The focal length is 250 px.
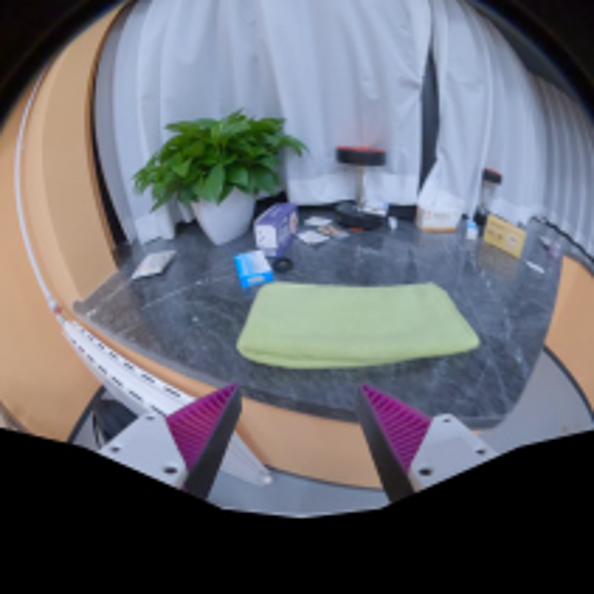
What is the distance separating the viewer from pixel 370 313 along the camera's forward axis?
0.413 meters

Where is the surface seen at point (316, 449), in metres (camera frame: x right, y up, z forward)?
(0.050, -0.396, 0.553)

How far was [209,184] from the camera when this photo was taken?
1.637 feet

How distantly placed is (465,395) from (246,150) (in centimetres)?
66.0

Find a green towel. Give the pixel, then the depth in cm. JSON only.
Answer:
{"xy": [356, 325], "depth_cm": 39.0}

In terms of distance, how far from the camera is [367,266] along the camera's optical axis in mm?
587

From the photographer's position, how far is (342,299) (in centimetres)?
44.8

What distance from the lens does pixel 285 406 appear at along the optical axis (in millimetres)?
335

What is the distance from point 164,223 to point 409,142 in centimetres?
89.1

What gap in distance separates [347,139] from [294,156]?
0.189 m

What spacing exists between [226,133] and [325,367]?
516mm

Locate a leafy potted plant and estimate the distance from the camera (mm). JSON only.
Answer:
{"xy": [218, 167], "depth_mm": 497}

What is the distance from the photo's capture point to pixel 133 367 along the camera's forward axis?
19.92 inches

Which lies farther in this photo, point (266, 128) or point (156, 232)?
point (156, 232)

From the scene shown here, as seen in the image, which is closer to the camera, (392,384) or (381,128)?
(392,384)

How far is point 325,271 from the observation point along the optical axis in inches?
22.68

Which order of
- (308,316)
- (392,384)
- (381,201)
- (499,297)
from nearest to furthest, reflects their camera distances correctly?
(392,384) → (308,316) → (499,297) → (381,201)

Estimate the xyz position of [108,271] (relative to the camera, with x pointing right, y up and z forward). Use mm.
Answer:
(-621, 81, 628)

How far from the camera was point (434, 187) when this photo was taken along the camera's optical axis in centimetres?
72.9

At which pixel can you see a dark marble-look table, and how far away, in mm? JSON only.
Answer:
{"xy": [184, 319], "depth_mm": 468}
